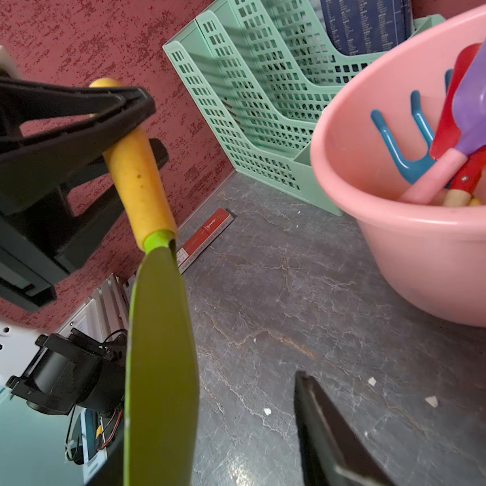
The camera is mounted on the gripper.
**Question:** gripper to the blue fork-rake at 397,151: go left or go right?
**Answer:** right

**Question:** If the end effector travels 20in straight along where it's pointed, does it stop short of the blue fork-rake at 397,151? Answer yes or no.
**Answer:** no

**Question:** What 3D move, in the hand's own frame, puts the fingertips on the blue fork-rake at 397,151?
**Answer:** right: 6.4in, then up: 1.5in, then forward: 8.7in

